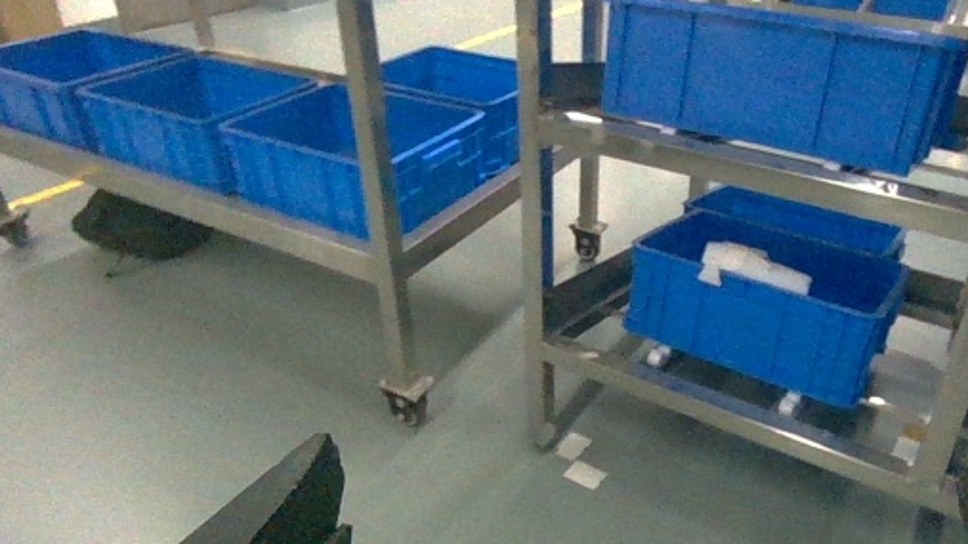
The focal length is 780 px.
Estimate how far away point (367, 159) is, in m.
1.251
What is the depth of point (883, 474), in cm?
110.4
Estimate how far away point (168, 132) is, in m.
1.571
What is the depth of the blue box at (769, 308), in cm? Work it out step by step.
Real size ≈ 41.3 cm
Opposite edges: (635, 272), (884, 339)
Size in the image = sqrt((884 - 635)^2 + (339 - 272)^2) = 258 px
Depth = focal length * real size / size in the image = 780 * 41.3 / 258 = 124.9 cm
